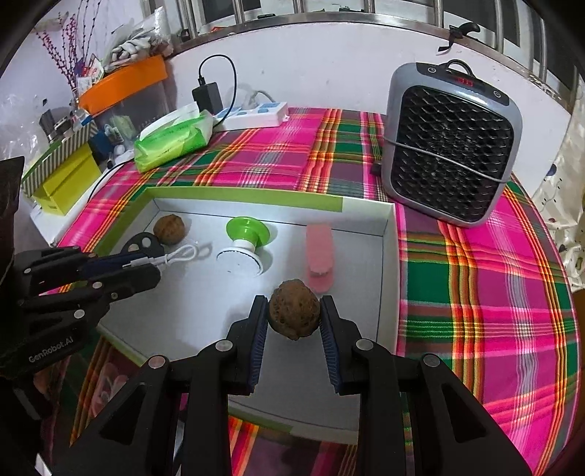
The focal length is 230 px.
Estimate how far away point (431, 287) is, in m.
0.139
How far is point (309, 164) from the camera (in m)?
0.249
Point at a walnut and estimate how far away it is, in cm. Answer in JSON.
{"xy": [294, 313], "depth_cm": 10.1}
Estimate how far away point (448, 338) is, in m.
0.114
